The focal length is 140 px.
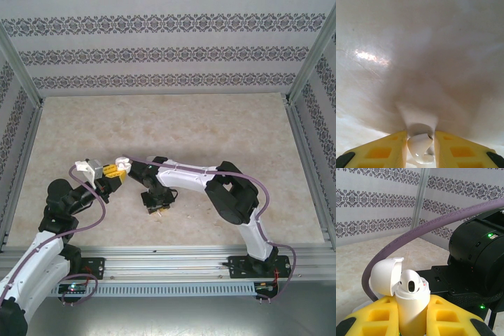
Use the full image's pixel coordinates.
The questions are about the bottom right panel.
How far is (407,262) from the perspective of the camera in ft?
1.962

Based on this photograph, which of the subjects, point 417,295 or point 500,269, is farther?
point 500,269

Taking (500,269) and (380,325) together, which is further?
(500,269)

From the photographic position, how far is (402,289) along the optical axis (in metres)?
0.077

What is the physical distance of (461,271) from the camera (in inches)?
6.72

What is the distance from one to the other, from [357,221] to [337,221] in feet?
0.307

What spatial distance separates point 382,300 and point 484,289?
10.2cm

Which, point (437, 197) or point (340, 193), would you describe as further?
point (437, 197)

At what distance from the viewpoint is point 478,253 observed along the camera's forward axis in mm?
131

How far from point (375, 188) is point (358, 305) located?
21.16 inches

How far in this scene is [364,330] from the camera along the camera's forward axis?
0.056m

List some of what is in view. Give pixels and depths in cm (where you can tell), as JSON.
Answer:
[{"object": "white charging case", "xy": [411, 306], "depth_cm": 7.4}, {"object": "purple cable", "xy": [407, 236]}]

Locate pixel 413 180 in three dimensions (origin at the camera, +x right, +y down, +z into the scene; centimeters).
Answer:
(-4.1, -42.9, 81.9)

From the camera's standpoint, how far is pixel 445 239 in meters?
0.894

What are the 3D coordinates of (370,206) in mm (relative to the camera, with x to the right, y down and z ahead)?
(-243, -224, 662)

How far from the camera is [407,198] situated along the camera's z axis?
84.6 cm

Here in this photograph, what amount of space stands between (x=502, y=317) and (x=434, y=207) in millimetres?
679

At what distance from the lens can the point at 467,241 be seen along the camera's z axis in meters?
0.147
